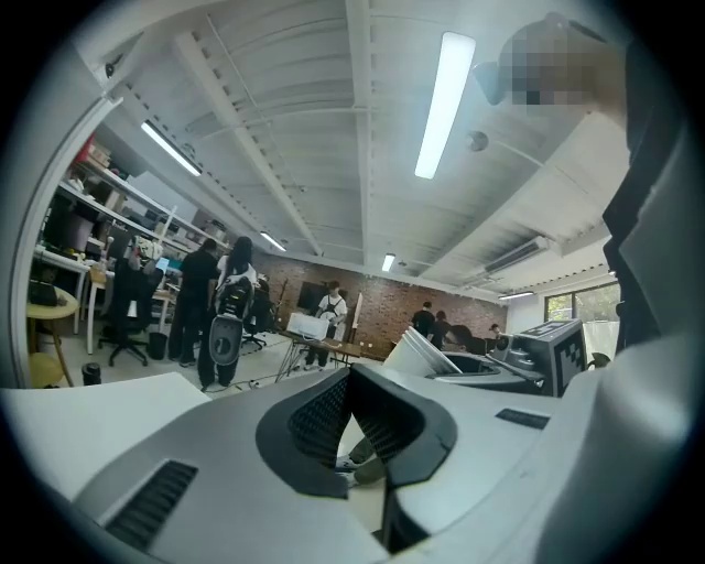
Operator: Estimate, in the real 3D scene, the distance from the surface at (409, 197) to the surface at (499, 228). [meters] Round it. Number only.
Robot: 1.57
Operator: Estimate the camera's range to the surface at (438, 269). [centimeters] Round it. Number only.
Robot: 418
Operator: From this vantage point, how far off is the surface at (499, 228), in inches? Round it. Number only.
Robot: 82
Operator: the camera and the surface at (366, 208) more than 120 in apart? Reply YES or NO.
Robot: NO
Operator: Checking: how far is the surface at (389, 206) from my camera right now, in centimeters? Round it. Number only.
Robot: 248
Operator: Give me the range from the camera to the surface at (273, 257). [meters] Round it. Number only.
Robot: 5.42
